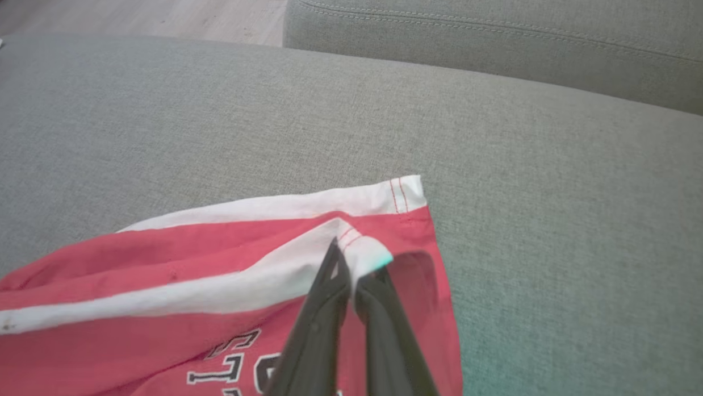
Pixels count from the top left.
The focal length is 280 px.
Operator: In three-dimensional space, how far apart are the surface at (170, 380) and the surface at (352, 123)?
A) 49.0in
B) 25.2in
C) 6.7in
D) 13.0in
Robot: C
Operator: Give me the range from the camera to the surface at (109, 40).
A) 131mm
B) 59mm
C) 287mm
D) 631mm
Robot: C
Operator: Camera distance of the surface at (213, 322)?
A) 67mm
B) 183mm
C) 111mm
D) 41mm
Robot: C
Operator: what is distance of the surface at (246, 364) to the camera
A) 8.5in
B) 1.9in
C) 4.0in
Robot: C
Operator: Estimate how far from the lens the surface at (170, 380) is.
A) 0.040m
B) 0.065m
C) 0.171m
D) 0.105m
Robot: D
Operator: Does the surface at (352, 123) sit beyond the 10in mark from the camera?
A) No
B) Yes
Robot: A
